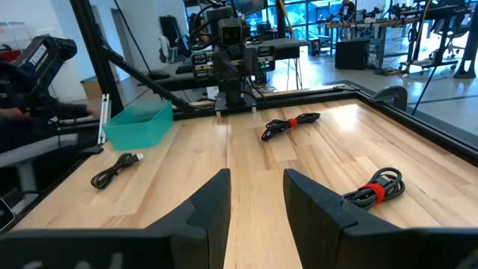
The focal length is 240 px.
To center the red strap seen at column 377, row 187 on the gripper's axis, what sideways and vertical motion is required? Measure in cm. 17.2 centimeters right and 11.7 centimeters down
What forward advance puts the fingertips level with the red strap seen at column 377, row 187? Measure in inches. 6.8 inches
